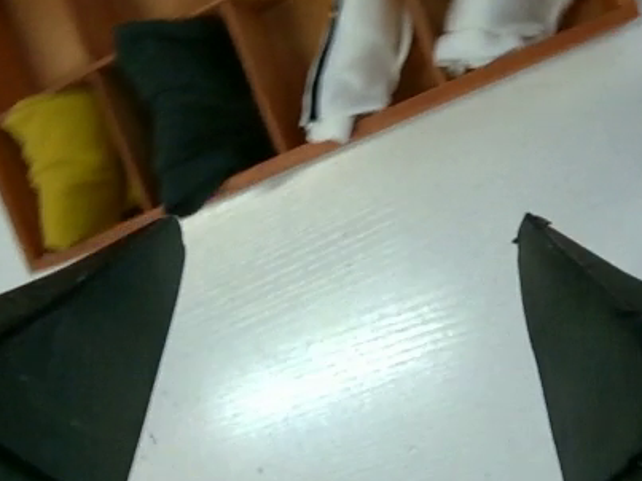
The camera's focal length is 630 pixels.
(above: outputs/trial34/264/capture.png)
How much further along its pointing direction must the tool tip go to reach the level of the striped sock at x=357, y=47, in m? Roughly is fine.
0.14
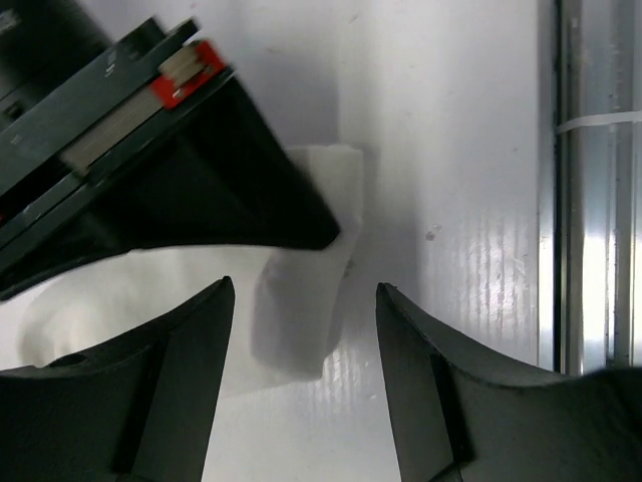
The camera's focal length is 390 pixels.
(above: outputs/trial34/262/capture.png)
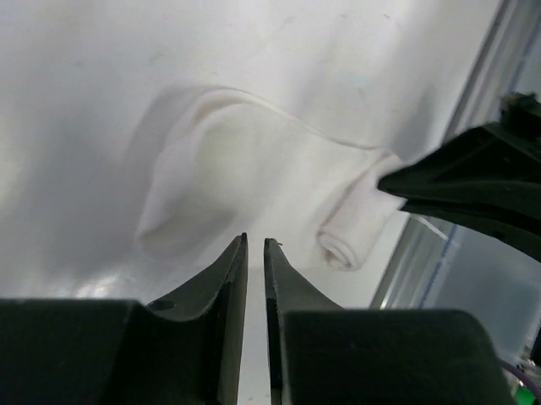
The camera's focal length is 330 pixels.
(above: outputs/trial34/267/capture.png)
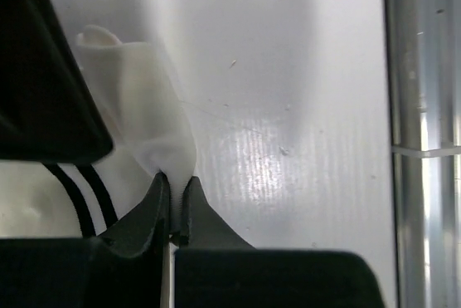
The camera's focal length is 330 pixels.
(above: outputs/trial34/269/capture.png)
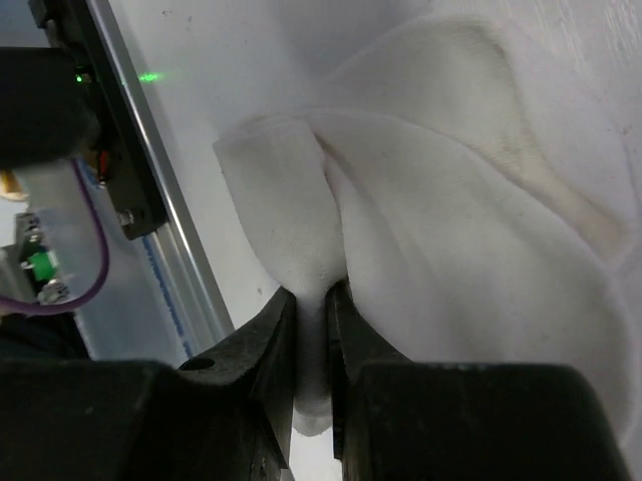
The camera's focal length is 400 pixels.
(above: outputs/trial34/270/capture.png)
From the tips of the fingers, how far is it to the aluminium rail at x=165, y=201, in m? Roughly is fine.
0.15
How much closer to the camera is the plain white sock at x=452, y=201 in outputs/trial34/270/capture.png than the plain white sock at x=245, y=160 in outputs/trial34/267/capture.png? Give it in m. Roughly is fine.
0.07
